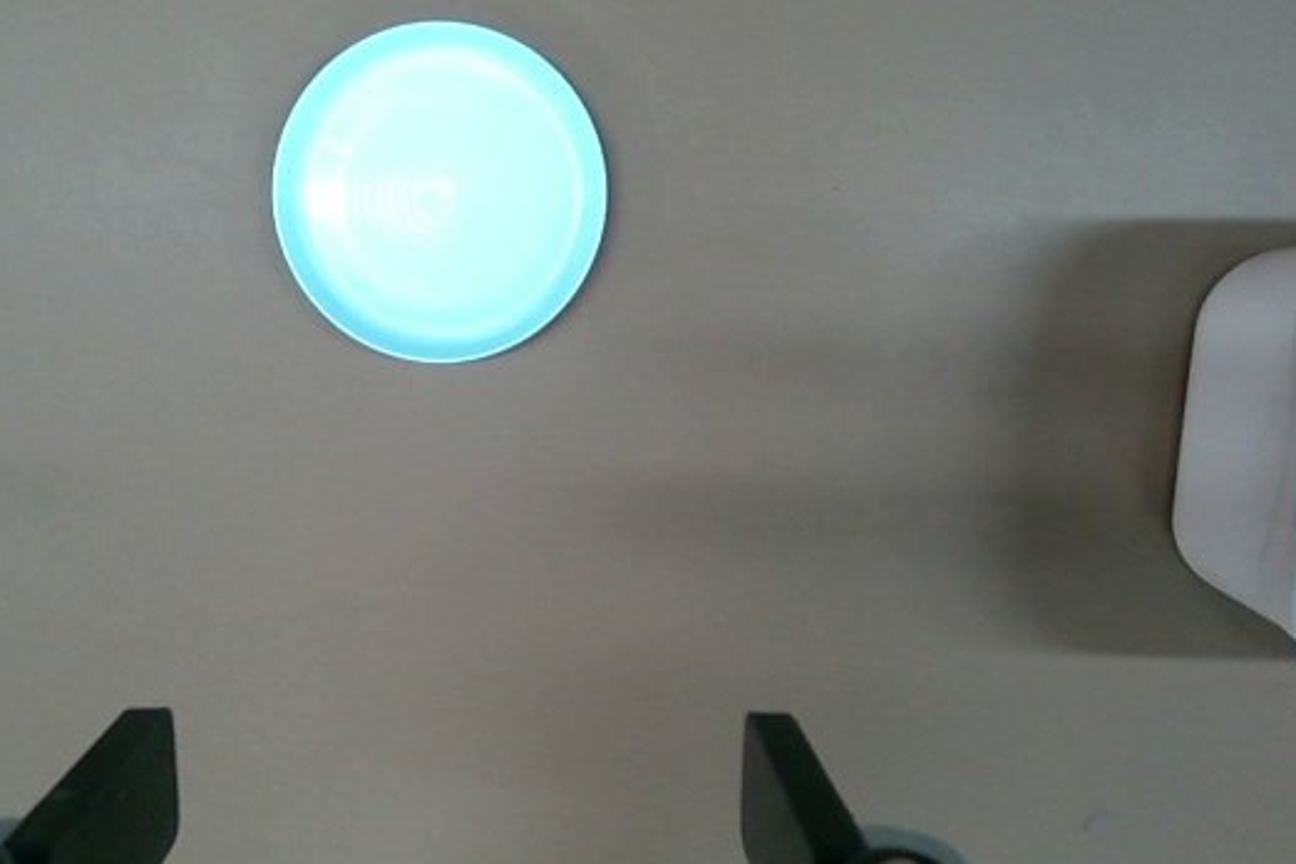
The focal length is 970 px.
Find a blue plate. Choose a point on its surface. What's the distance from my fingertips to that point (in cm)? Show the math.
Where the fingertips would meet: pixel (458, 766), depth ≈ 16.4 cm
Blue plate: pixel (438, 162), depth ≈ 54.0 cm
Ahead = object depth − fingertip depth = 54.0 − 16.4 = 37.6 cm
Right of the fingertips ≈ -3.5 cm
Down from the fingertips ≈ -19.7 cm
Distance = √(ahead² + right² + down²) = √(37.6² + (-3.5)² + (-19.7)²) = 42.6 cm
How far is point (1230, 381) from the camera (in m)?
0.499
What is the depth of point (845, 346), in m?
0.554
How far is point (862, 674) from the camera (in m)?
0.581
